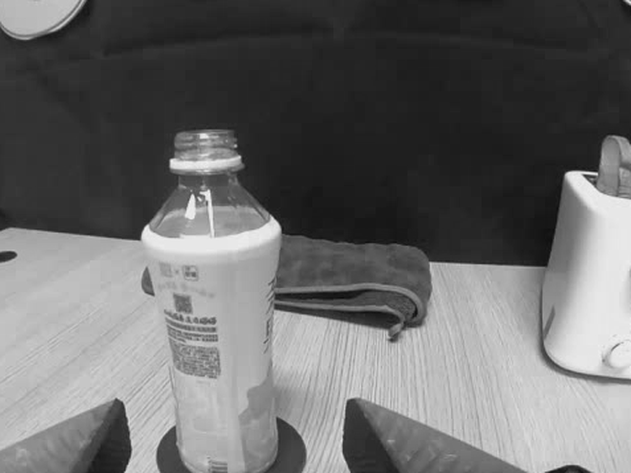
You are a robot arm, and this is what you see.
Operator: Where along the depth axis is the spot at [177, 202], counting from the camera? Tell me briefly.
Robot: 153 mm, roughly.
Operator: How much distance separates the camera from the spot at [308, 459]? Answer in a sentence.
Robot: Its depth is about 227 mm.
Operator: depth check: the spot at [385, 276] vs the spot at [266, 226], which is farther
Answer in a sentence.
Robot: The more distant is the spot at [385, 276].
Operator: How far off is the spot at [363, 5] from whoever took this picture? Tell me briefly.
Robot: Maybe 429 mm.
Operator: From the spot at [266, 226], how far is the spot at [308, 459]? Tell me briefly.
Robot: Just about 173 mm.
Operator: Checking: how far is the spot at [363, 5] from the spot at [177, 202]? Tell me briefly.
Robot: Around 417 mm, point to point.
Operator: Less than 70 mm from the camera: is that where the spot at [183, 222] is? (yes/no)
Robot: No
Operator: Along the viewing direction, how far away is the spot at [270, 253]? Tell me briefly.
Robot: Close to 160 mm.
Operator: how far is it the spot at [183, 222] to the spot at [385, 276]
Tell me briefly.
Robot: Looks like 280 mm.
